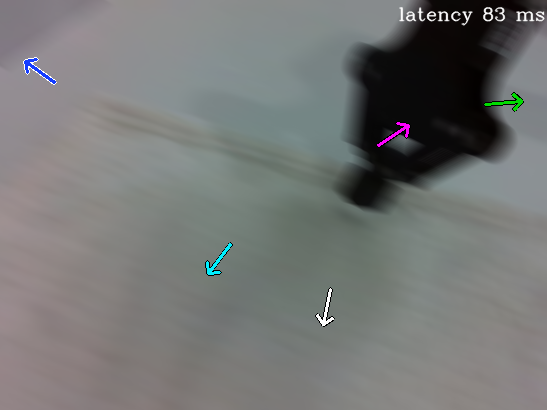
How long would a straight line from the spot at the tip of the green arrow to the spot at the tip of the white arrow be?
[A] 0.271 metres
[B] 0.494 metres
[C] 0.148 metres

A

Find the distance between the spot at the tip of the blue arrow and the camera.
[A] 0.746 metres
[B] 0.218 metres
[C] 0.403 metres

C

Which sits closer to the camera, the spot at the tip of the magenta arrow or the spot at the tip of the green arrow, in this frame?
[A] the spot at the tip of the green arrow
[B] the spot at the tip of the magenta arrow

B

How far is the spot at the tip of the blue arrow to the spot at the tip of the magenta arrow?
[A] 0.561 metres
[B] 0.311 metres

B

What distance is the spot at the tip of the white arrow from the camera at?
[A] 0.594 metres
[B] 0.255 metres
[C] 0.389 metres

B

